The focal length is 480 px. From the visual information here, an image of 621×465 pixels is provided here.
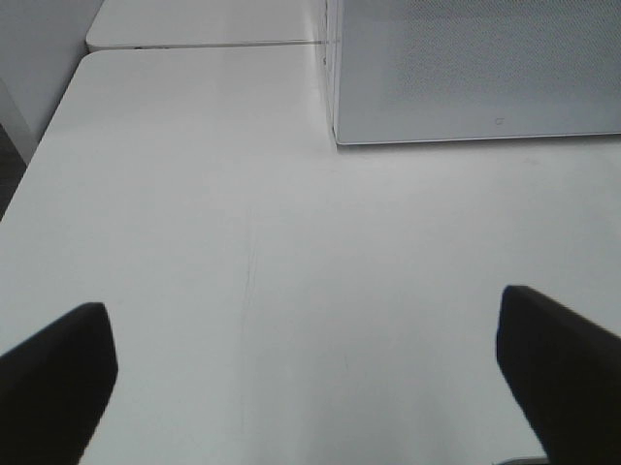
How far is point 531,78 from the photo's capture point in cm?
50.1

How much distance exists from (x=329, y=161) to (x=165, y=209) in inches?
7.54

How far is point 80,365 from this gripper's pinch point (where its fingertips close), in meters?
0.052

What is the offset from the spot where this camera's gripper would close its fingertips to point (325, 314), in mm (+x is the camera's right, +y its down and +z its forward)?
(15, 58, 297)

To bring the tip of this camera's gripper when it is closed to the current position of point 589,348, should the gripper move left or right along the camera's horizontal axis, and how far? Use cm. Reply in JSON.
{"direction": "right", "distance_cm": 5.1}

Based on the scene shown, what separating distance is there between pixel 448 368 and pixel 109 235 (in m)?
0.344

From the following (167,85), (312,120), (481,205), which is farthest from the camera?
(167,85)

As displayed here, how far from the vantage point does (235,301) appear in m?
0.429

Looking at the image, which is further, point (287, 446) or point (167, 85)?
point (167, 85)

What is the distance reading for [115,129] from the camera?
2.008 ft

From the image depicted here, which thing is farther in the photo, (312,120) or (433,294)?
(312,120)

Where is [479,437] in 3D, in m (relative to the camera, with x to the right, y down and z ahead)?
(0.123, 0.162, 0.347)

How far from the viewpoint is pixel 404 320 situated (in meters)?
0.413

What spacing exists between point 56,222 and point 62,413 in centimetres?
45.8

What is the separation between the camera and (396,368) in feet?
1.256

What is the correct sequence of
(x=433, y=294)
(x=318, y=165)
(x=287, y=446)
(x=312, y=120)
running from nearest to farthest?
(x=287, y=446) < (x=433, y=294) < (x=318, y=165) < (x=312, y=120)

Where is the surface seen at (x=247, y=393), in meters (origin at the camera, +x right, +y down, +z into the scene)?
(-0.047, 0.141, 0.371)

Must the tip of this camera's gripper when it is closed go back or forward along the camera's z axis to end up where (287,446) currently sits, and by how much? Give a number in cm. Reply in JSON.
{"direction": "forward", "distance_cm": 22.4}

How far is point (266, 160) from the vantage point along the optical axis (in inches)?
22.15

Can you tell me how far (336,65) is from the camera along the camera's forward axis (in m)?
0.493

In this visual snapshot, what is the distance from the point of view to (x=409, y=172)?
21.21 inches

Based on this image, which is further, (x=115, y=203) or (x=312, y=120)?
(x=312, y=120)

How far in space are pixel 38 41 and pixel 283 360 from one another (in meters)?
0.543

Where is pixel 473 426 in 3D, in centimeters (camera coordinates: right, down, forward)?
(12.0, 15.7, 35.2)

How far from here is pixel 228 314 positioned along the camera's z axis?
420mm

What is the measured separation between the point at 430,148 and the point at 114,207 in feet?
1.188
